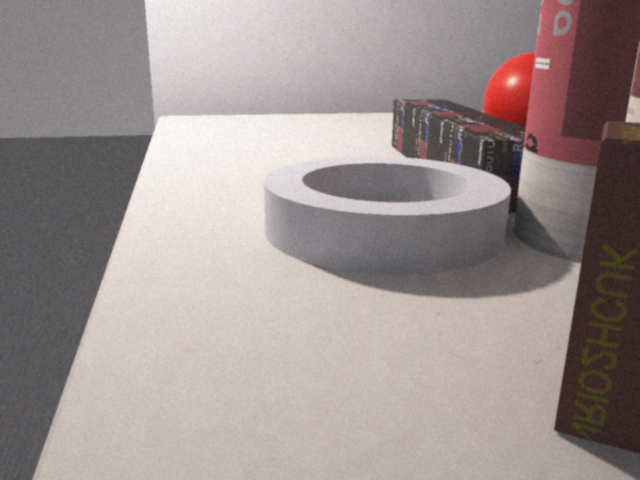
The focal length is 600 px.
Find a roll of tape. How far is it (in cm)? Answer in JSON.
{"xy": [386, 225], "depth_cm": 22.5}
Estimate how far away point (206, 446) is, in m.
0.135
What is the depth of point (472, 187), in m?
0.264
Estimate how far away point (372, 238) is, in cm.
22.7
